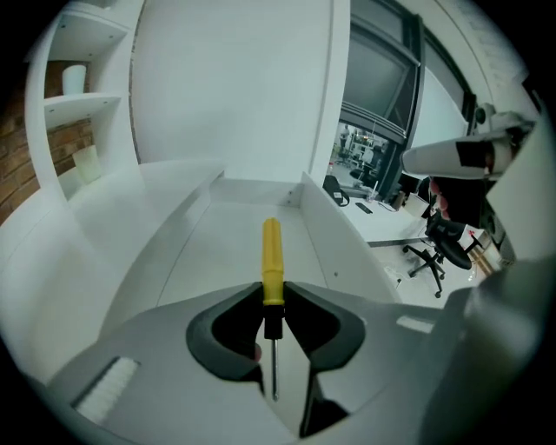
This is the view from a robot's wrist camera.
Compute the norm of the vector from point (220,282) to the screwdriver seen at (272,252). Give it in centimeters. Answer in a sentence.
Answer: Measured point to point, point (220,282) and the screwdriver seen at (272,252) are 13.8 cm apart.
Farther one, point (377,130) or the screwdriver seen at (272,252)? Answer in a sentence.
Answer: Of the two, point (377,130) and the screwdriver seen at (272,252), the farther is point (377,130).
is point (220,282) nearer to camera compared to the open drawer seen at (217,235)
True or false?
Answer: true
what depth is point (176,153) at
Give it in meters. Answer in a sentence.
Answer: Point (176,153) appears at a camera distance of 0.570 m.
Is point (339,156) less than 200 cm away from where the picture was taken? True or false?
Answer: true
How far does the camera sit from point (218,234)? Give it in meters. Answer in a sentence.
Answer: The distance from the camera to point (218,234) is 0.289 m.
